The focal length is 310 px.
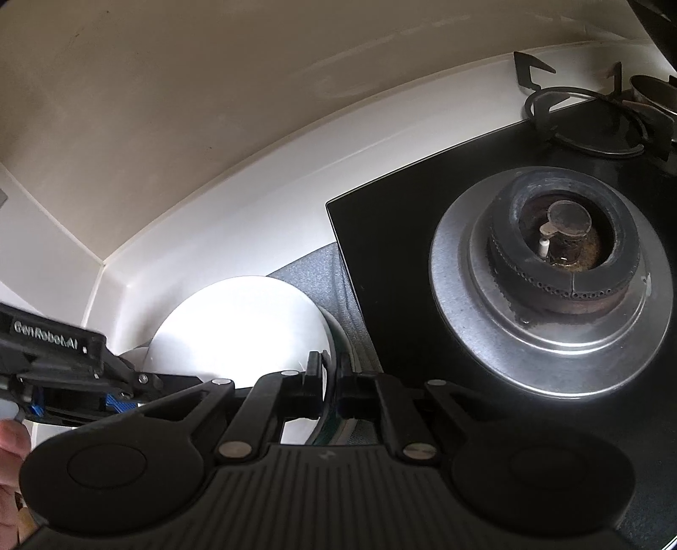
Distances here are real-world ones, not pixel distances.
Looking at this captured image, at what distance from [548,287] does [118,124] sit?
17.00 inches

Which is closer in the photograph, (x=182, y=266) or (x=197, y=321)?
(x=197, y=321)

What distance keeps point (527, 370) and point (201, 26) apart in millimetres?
405

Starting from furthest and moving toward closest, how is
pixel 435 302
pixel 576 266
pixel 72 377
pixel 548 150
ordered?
pixel 548 150 → pixel 435 302 → pixel 576 266 → pixel 72 377

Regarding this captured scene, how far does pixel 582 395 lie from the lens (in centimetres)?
13.2

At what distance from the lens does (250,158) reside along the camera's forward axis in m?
0.352

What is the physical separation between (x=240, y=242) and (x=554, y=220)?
31.0cm

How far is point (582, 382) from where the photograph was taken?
0.444 feet

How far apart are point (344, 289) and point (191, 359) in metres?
0.126

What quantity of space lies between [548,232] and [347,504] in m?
0.189

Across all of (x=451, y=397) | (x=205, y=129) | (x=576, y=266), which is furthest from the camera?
(x=205, y=129)

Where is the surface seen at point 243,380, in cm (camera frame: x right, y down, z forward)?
(-5.0, 5.6, 17.4)

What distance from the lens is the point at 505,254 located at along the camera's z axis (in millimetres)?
168

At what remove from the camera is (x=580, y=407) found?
0.130m

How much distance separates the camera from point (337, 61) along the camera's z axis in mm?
284

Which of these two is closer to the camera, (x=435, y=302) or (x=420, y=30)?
(x=435, y=302)

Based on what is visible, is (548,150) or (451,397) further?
(548,150)

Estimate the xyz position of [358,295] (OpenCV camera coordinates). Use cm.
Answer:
(2.2, 0.9, 24.0)

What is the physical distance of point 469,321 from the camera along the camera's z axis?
190 mm

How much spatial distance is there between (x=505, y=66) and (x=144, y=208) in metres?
0.513

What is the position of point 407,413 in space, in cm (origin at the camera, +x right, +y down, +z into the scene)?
(2.0, 3.2, 7.3)

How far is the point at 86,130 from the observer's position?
26.0 centimetres

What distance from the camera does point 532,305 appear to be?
16.4 cm
